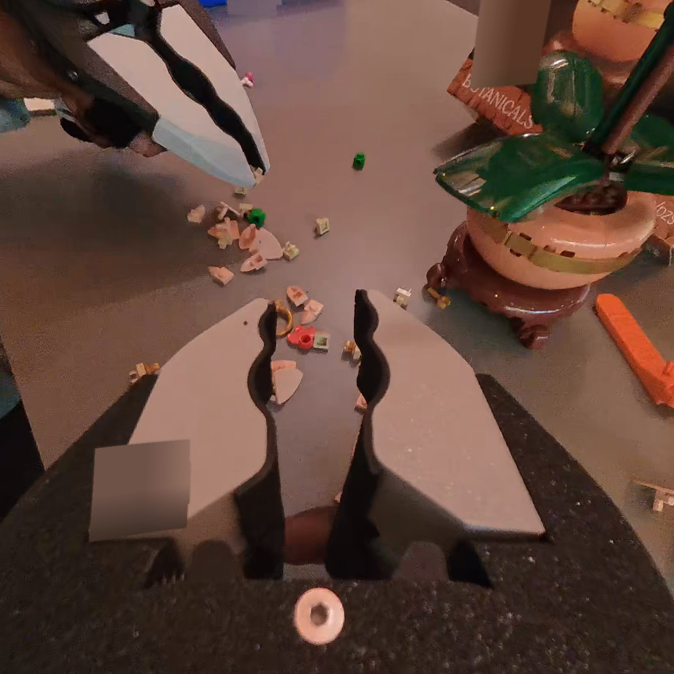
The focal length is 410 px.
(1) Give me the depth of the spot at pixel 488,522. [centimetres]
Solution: 6.5 centimetres
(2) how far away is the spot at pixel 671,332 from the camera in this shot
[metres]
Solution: 0.242 metres
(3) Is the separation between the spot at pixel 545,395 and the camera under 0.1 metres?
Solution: no
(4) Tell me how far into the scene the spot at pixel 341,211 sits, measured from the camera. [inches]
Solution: 10.8 inches
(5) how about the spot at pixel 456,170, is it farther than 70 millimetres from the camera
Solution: yes
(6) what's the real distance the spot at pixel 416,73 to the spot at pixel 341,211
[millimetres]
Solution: 226 millimetres
